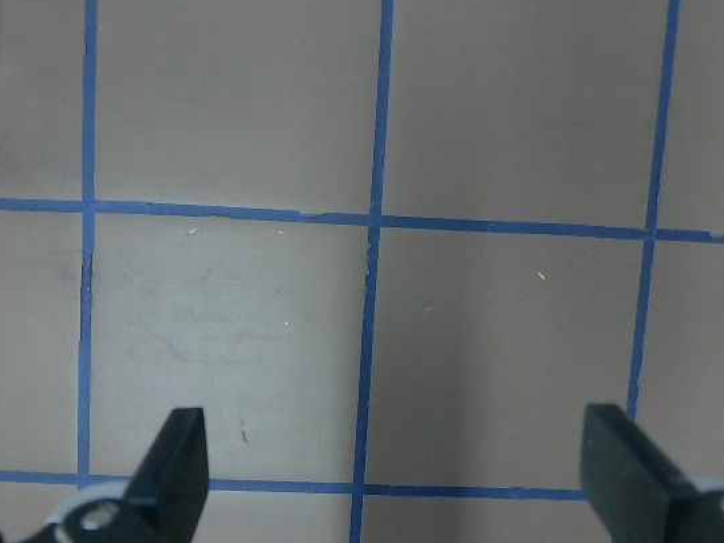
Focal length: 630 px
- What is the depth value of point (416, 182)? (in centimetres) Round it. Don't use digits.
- Fifty-three centimetres.
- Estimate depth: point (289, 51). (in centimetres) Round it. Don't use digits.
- Fifty-one centimetres.
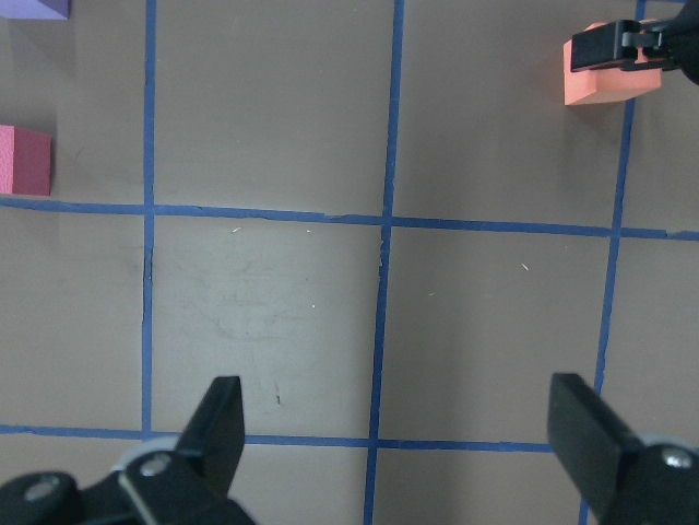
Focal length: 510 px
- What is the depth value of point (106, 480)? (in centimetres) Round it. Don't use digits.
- Ten centimetres.
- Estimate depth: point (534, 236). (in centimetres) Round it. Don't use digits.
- Fifty-three centimetres.
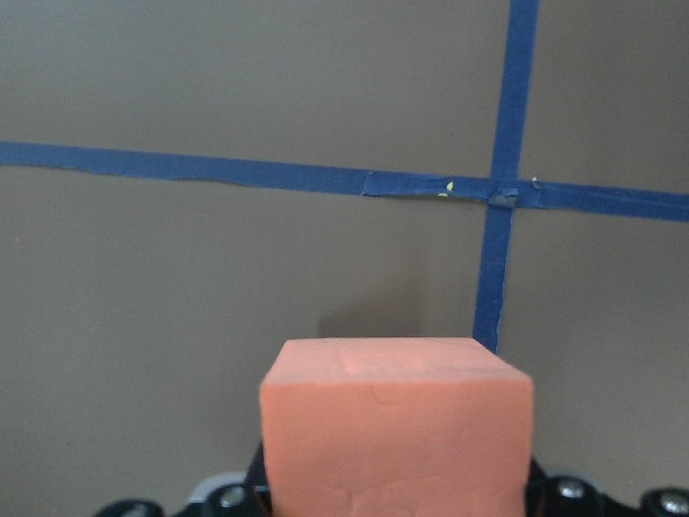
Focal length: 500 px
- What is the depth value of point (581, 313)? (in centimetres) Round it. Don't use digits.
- Eighteen centimetres.
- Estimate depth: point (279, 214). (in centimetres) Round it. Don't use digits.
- Nineteen centimetres.
